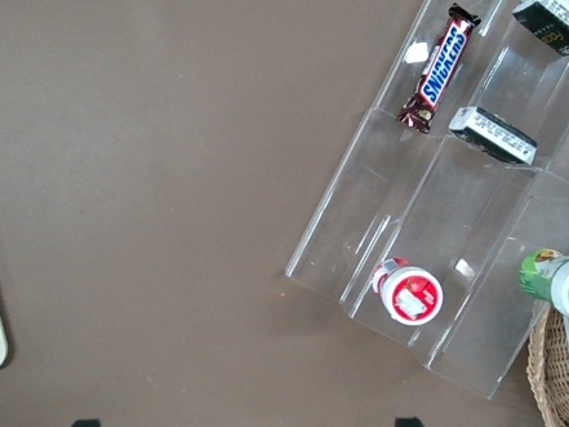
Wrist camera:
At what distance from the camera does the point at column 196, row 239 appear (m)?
0.613 m.
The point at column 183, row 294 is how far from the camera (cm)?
61.9 cm.
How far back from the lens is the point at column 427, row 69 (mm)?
526 mm.
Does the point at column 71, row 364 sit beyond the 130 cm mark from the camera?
No.
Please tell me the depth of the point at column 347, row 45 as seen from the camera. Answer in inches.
23.7 in.
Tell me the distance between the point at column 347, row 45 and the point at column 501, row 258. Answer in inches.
11.5 in.
